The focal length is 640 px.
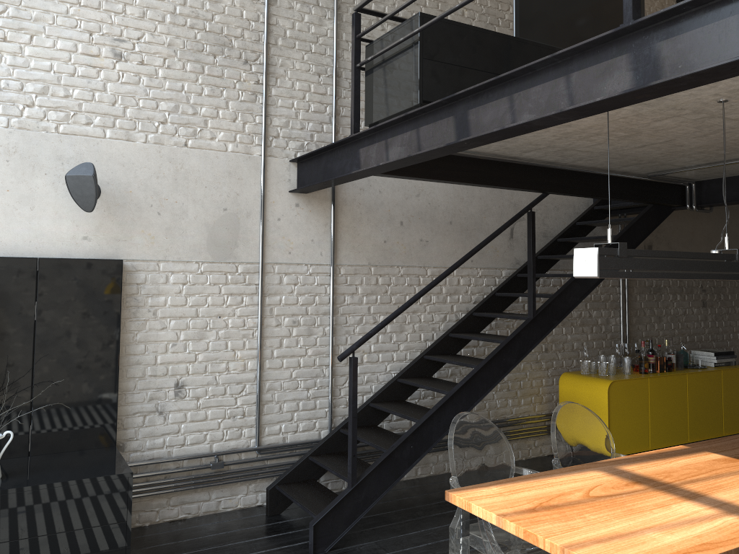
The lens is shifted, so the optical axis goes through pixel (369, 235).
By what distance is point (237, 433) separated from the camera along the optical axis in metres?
4.48

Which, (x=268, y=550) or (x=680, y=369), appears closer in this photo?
(x=268, y=550)

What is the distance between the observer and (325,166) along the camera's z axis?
4.39 metres

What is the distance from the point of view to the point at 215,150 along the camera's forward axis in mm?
4522

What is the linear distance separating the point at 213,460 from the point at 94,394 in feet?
3.12

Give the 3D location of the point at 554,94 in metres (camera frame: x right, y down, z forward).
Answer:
(0.74, -0.57, 2.56)

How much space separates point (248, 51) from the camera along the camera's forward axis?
468cm

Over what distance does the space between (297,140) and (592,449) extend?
9.58ft

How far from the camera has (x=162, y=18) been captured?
4381 millimetres

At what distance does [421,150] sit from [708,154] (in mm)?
2213

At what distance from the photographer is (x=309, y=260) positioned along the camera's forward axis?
483cm

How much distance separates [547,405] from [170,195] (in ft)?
12.7

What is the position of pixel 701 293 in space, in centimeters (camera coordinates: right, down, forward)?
(376, 66, 722)

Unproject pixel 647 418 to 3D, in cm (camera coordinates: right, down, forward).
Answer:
(247, 162, 566)

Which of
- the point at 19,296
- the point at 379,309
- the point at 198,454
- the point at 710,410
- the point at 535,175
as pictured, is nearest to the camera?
the point at 19,296

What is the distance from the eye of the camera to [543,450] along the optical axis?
590 cm

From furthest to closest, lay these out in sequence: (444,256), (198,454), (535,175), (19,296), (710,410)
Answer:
(710,410) → (444,256) → (535,175) → (198,454) → (19,296)

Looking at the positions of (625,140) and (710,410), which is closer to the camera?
(625,140)

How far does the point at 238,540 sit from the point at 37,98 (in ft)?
9.86

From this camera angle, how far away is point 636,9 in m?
2.22

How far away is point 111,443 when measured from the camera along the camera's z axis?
398 cm

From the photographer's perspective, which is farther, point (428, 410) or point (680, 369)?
point (680, 369)

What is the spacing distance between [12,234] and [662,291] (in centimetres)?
612
